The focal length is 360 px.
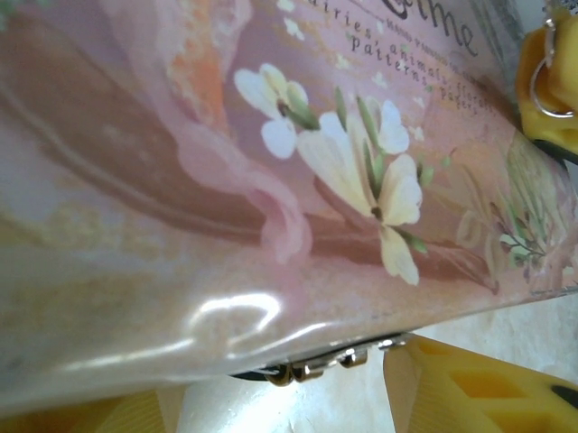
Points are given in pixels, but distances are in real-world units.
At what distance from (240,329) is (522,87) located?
9.5cm

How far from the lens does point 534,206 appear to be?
94 millimetres

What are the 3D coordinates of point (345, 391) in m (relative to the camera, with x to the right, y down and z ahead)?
(0.026, 0.073, 0.150)

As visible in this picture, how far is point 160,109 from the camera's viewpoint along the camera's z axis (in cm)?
3.5

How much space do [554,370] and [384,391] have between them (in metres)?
0.225

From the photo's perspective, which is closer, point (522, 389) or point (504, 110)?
point (522, 389)

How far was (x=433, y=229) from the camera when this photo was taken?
6.0 cm

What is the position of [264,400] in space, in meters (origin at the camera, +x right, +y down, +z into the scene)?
(-0.007, 0.065, 0.126)

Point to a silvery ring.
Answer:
(544, 86)

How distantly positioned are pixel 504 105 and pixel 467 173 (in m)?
0.045

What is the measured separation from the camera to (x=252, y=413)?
0.122 metres

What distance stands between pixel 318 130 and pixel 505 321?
28.0cm

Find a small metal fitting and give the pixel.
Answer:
(318,365)

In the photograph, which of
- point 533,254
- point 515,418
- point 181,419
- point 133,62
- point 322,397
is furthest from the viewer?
point 322,397

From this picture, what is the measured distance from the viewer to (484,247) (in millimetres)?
70

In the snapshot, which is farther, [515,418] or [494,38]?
[494,38]

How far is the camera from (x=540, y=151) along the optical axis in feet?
0.374

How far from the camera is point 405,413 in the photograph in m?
0.079

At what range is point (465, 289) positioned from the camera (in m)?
0.061
